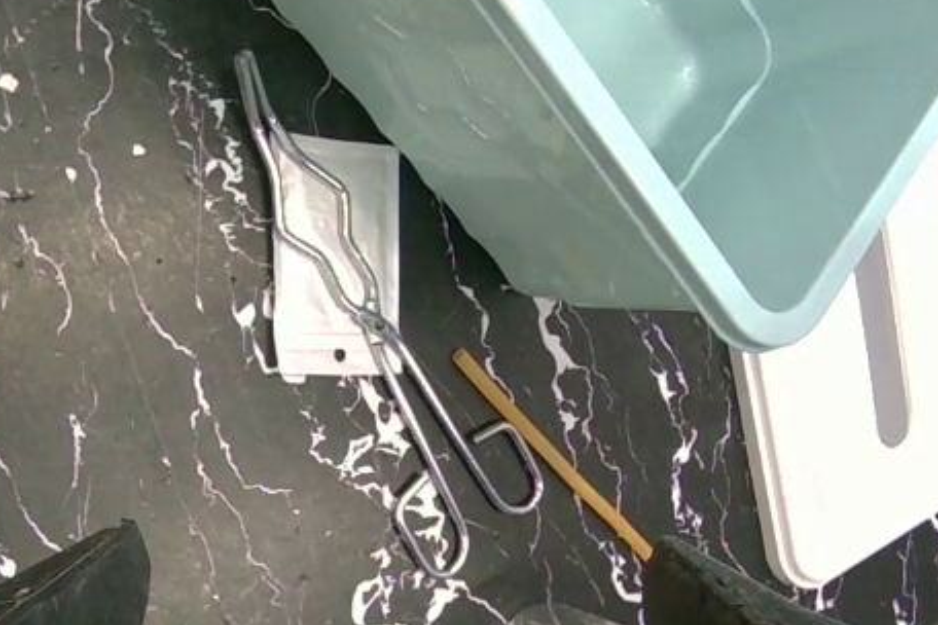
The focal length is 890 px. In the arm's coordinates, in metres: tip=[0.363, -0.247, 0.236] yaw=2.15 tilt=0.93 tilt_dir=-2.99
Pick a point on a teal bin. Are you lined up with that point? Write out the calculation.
Teal bin: at (663, 101)
Going straight down, the gripper lands at: (114, 456)
Gap right in the image ~ 0.265 m
Gap up in the image ~ 0.172 m
Image right, in the arm's axes = (cos(yaw), sin(yaw)) = (cos(2.15), sin(2.15)) = (-0.547, 0.837)
Image up, in the arm's axes = (-sin(yaw), cos(yaw)) = (-0.837, -0.547)
Move = gap right * image right + gap up * image up = 0.265 * (-0.547, 0.837) + 0.172 * (-0.837, -0.547) = (-0.289, 0.128) m
Target = tip + move = (0.363, -0.247) + (-0.289, 0.128) = (0.074, -0.119) m
Length of the move = sqrt((-0.289)**2 + 0.128**2) = 0.316 m
Lined up (within 0.02 m)? 0.316 >= 0.02, so no
